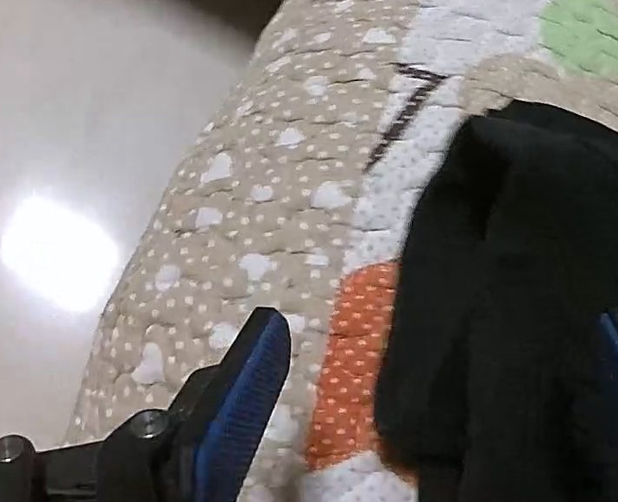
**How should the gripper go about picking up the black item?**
Pinch a fold and lift gently.

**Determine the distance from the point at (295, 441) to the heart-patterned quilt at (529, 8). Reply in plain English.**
Around 25.3 cm.

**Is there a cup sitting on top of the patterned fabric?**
No, there's no cup there.

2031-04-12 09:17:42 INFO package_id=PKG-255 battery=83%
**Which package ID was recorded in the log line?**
The log line recorded package ID PKG-255.

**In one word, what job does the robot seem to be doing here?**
Grasping

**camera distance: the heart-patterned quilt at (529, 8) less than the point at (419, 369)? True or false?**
false

